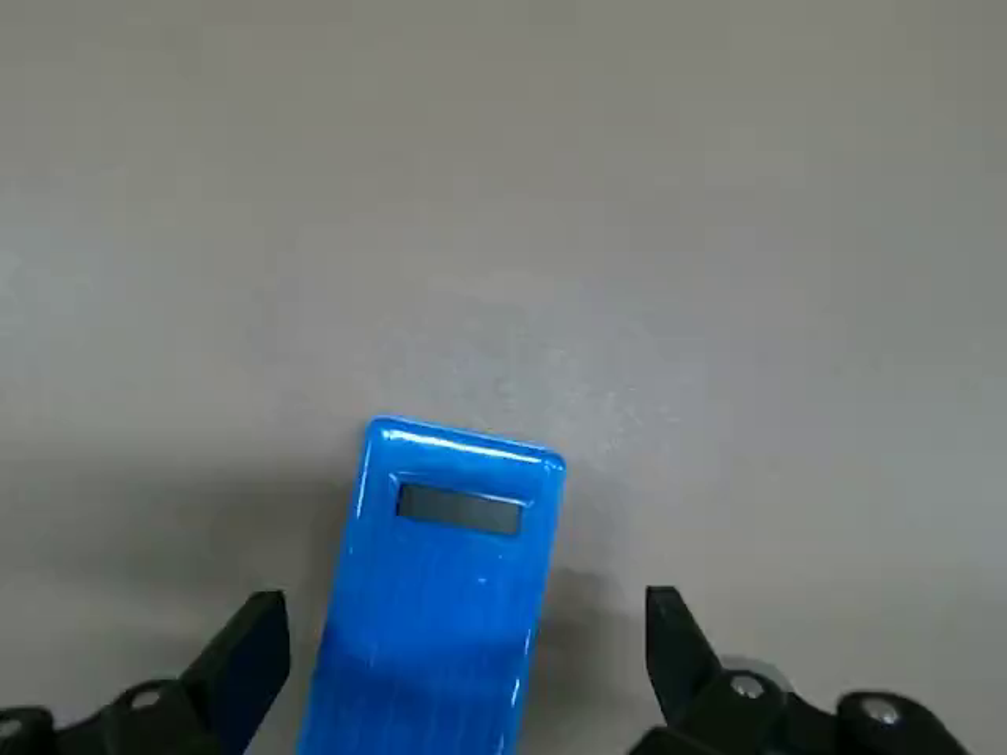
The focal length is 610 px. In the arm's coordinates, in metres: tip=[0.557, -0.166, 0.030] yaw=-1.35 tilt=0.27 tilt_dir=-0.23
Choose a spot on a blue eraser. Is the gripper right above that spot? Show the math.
Blue eraser: pixel (449, 582)
Where the gripper would land: (472, 593)
Error right in the picture ≈ -0.006 m
Error up in the picture ≈ 0.004 m
Picture right, in the arm's axes = (cos(yaw), sin(yaw)) = (cos(-1.35), sin(-1.35)) = (0.219, -0.976)
Picture up, in the arm's axes = (-sin(yaw), cos(yaw)) = (0.976, 0.219)
Move = error right · picture right + error up · picture up = -0.006 · (0.219, -0.976) + 0.004 · (0.976, 0.219) = (0.003, 0.007) m
Target = tip + move = (0.557, -0.166) + (0.003, 0.007) = (0.560, -0.159) m
Distance to move = √(0.003² + 0.007²) = 0.008 m
Lined up (within 0.02 m)? 0.008 < 0.02, so yes
